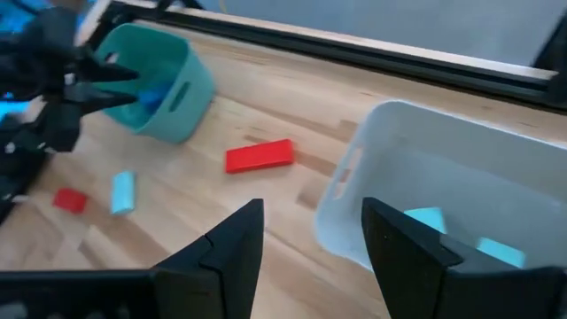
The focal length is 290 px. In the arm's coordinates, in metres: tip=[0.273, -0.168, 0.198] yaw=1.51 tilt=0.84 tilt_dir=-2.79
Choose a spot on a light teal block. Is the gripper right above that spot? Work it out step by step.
Light teal block: at (507, 253)
Spot straight below the gripper: (384, 252)
Gap right in the image ≈ 0.096 m
Gap up in the image ≈ -0.006 m
Image right, in the arm's axes = (cos(yaw), sin(yaw)) = (cos(1.51), sin(1.51)) = (0.061, 0.998)
Image up, in the arm's axes = (-sin(yaw), cos(yaw)) = (-0.998, 0.061)
Move = gap right × image right + gap up × image up = 0.096 × (0.061, 0.998) + (-0.006) × (-0.998, 0.061) = (0.012, 0.095) m
Goal = tip + move = (0.273, -0.168) + (0.012, 0.095) = (0.285, -0.073) m
Distance to move = √(0.012² + 0.095²) = 0.096 m
Lined up (within 0.02 m)? 0.096 ≥ 0.02, so no
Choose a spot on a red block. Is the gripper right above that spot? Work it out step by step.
Red block: at (264, 155)
Spot straight below the gripper: (384, 252)
Gap right in the image ≈ -0.126 m
Gap up in the image ≈ 0.117 m
Image right, in the arm's axes = (cos(yaw), sin(yaw)) = (cos(1.51), sin(1.51)) = (0.061, 0.998)
Image up, in the arm's axes = (-sin(yaw), cos(yaw)) = (-0.998, 0.061)
Move = gap right × image right + gap up × image up = -0.126 × (0.061, 0.998) + 0.117 × (-0.998, 0.061) = (-0.124, -0.119) m
Goal = tip + move = (0.273, -0.168) + (-0.124, -0.119) = (0.149, -0.287) m
Distance to move = √((-0.124)² + (-0.119)²) = 0.172 m
Lined up (within 0.02 m)? 0.172 ≥ 0.02, so no
